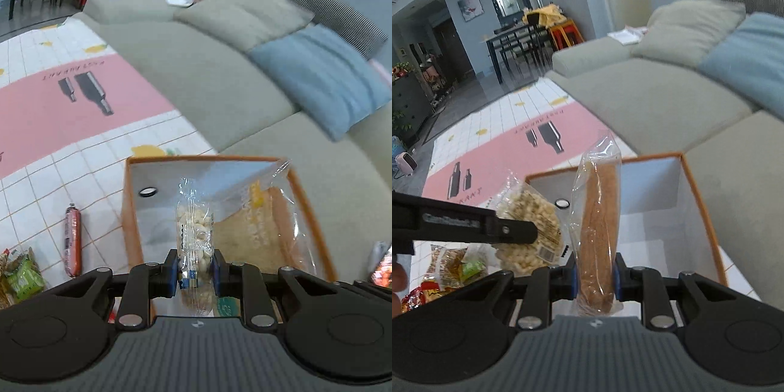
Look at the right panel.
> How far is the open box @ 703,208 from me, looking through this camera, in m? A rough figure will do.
approx. 0.21 meters
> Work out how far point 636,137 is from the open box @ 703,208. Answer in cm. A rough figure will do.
approx. 32 centimeters
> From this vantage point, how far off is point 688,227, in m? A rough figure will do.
approx. 0.27 meters
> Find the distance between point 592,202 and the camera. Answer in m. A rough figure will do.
approx. 0.13 meters
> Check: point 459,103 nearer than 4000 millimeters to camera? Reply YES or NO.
YES
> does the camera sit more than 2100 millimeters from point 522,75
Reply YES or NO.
YES
